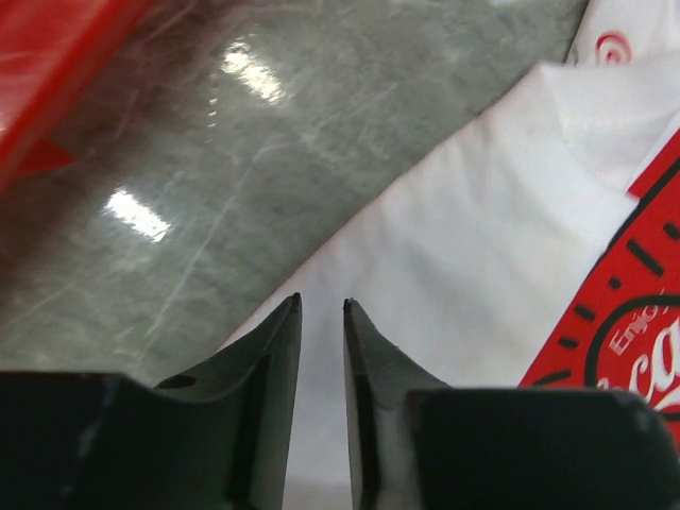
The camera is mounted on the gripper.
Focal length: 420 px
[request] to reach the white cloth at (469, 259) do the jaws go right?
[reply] Yes.
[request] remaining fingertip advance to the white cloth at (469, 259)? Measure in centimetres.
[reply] 4.1 centimetres.
